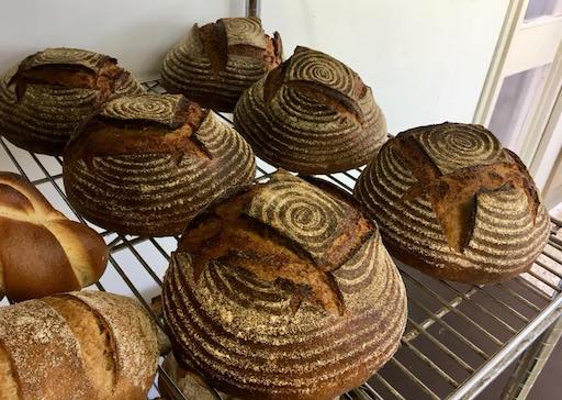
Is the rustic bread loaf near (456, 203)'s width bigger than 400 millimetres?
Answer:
No
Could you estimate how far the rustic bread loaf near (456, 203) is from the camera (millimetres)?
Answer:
Looks like 1029 millimetres.
